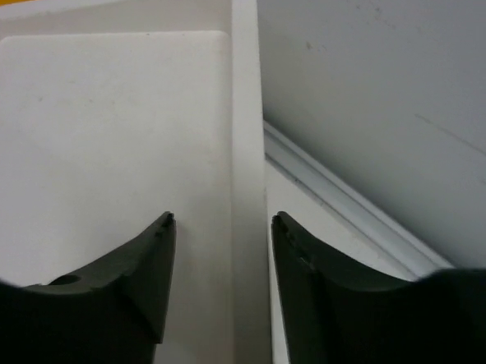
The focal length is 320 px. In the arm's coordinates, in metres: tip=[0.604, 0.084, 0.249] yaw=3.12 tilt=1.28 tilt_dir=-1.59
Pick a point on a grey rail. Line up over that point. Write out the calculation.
Grey rail: pixel (346, 200)
Spot straight below the gripper: (223, 224)
Gap right in the image ≈ 0.170 m
Gap up in the image ≈ 0.110 m
Image right, in the arm's axes = (cos(yaw), sin(yaw)) = (cos(3.12), sin(3.12)) = (-1.000, 0.022)
Image up, in the arm's axes = (-sin(yaw), cos(yaw)) = (-0.022, -1.000)
Move = gap right × image right + gap up × image up = 0.170 × (-1.000, 0.022) + 0.110 × (-0.022, -1.000) = (-0.172, -0.106) m
Goal = tip + move = (0.604, 0.084) + (-0.172, -0.106) = (0.432, -0.022) m
Distance to move = √((-0.172)² + (-0.106)²) = 0.202 m
Already lined up (within 0.02 m)? 0.202 ≥ 0.02, so no
